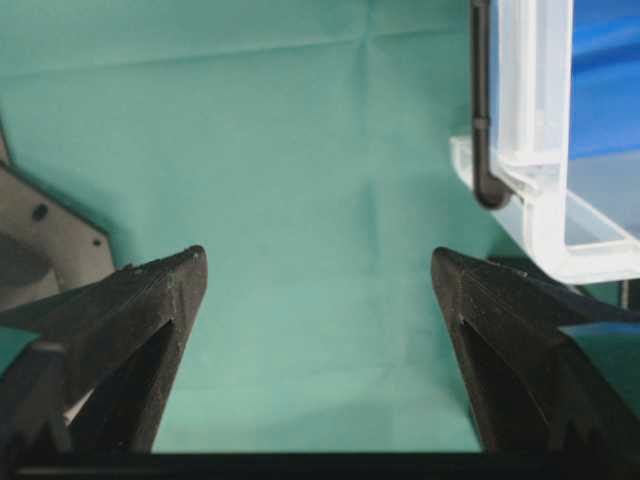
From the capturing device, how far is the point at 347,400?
497mm

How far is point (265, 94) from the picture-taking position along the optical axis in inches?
16.13

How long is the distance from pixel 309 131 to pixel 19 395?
1.132 feet

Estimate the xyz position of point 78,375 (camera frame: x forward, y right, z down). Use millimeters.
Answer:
(100, -36, 22)

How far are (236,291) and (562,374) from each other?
379 millimetres

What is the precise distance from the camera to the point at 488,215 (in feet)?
1.476

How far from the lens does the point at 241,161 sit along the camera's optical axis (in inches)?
16.69

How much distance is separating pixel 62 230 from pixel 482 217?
0.288 metres

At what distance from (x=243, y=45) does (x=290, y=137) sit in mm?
65

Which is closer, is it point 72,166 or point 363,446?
point 72,166

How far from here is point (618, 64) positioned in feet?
1.321

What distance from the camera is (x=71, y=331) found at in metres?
0.103

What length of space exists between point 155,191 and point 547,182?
0.257 m

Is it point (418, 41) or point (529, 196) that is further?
point (418, 41)

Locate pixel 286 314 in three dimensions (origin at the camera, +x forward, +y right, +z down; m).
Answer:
(0.467, -0.017, 0.058)

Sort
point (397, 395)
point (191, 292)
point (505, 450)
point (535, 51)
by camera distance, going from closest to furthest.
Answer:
point (505, 450) → point (191, 292) → point (535, 51) → point (397, 395)

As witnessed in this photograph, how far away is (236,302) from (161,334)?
32.0 centimetres

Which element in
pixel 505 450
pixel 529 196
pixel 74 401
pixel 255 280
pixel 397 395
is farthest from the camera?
pixel 397 395

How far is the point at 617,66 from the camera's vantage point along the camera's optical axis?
15.86 inches

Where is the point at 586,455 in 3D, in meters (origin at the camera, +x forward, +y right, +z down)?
(0.086, 0.037, 0.030)

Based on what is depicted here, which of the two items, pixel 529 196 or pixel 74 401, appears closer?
pixel 74 401

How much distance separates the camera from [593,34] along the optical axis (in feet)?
1.300

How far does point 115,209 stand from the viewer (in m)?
0.430
